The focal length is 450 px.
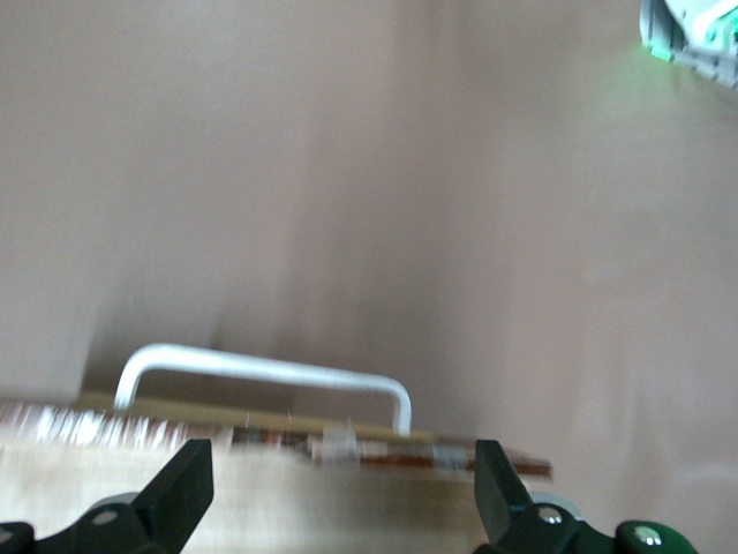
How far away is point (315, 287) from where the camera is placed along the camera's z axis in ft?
1.412

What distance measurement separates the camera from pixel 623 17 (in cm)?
60.3

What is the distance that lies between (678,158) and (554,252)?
10.14 inches

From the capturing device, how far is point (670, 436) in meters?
0.538

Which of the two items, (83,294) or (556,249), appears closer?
(83,294)

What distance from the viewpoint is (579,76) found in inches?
22.31

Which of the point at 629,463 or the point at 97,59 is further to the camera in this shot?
the point at 629,463

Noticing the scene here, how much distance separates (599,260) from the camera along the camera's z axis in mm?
540

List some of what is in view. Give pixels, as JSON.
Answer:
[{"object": "white handle", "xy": [264, 372]}]

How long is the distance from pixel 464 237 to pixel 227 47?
0.305 m

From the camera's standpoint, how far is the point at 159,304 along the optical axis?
387 millimetres

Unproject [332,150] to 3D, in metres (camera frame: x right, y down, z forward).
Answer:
(-0.040, -0.133, 0.453)

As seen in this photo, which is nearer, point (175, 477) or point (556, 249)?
point (175, 477)

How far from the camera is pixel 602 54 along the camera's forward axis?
584 mm

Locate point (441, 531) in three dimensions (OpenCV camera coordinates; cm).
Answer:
(4.6, 16.9, 30.1)

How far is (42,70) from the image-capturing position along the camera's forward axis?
1.246 ft

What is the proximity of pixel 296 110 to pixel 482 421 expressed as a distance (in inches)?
14.65

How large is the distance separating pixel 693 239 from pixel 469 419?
40.6 cm
